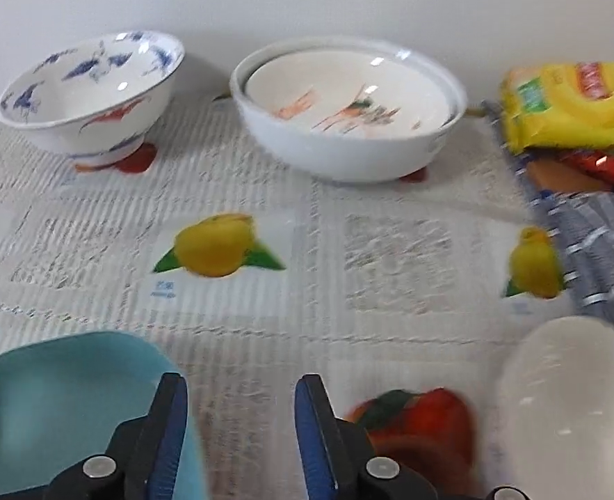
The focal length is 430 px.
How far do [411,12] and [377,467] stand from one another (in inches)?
17.47

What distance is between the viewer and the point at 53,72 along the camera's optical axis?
1.192ft

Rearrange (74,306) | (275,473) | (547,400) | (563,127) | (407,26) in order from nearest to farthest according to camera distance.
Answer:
(275,473) < (547,400) < (74,306) < (563,127) < (407,26)

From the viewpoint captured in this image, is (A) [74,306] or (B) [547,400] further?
(A) [74,306]

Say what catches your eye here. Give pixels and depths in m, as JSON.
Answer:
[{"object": "small white bowl", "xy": [587, 423], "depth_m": 0.219}]

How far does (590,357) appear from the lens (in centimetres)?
19.9

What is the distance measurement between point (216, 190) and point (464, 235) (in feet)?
0.643

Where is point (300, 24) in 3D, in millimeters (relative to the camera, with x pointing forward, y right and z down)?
(406, 0, -235)

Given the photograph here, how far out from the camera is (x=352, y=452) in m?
0.079

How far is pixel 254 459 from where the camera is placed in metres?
0.205

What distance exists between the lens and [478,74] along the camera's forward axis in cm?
43.8

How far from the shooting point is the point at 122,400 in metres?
0.207

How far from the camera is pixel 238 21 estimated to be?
40.0 centimetres

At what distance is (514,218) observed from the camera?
330 mm

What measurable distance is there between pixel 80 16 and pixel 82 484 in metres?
0.479

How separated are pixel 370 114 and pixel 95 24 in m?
0.310

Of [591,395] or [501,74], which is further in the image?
[501,74]

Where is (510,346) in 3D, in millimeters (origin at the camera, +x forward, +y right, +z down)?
(256, 136, 60)
